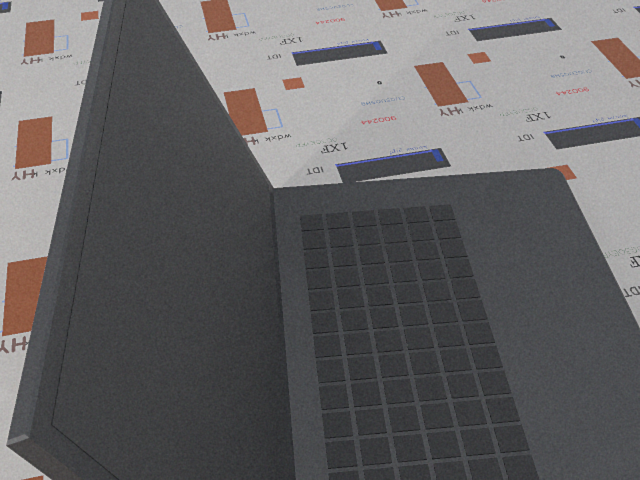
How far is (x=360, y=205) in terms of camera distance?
592 mm

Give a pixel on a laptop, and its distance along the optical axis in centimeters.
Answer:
(308, 308), 51.9 centimeters

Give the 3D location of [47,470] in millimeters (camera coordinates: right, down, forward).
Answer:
(-83, 70, 244)

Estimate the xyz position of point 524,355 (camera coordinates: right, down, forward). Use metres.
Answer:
(0.124, 0.070, 0.489)

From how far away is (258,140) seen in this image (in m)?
0.67

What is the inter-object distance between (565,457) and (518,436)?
0.03 meters

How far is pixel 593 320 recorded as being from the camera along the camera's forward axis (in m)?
0.51

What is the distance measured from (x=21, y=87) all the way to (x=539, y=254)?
48.7cm

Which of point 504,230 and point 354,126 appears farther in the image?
point 354,126

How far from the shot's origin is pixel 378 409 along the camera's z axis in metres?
0.46

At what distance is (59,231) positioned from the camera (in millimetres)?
296

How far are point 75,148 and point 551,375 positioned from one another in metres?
0.30

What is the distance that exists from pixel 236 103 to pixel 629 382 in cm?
40.6

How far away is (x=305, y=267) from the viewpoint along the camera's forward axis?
546 millimetres

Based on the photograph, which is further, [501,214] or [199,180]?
[501,214]

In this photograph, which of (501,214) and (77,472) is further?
(501,214)

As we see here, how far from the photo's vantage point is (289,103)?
2.334 ft

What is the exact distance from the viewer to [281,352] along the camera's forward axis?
0.48m
